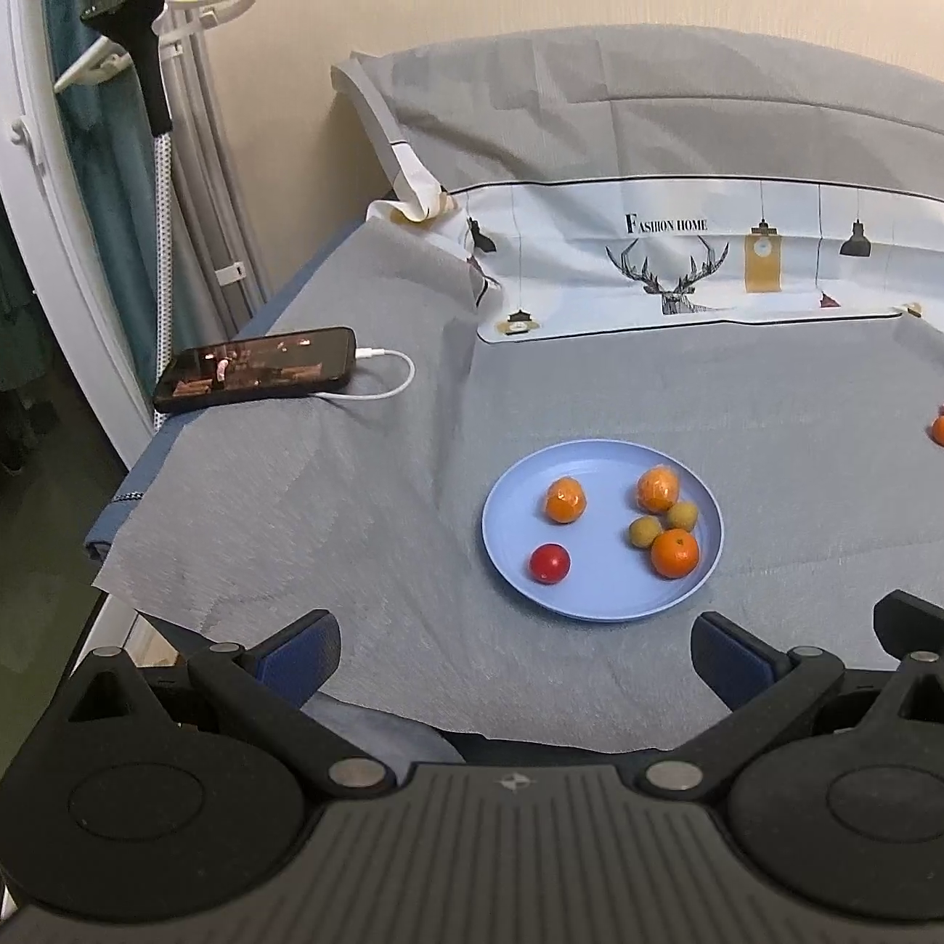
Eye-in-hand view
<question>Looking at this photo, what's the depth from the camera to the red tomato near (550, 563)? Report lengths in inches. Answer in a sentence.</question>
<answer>The range from the camera to the red tomato near (550, 563) is 16.3 inches.</answer>
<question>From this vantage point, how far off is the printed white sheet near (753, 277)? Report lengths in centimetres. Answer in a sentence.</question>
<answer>The printed white sheet near (753, 277) appears at a camera distance of 75.4 centimetres.</answer>
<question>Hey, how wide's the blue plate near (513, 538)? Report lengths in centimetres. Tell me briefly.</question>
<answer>In reality, the blue plate near (513, 538) is 20.2 centimetres wide.</answer>
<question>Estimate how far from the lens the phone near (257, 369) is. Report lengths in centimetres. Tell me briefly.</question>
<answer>The depth of the phone near (257, 369) is 37.4 centimetres.</answer>
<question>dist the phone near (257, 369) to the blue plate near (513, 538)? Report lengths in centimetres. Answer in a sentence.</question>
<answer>The actual distance between the phone near (257, 369) and the blue plate near (513, 538) is close to 25.0 centimetres.</answer>
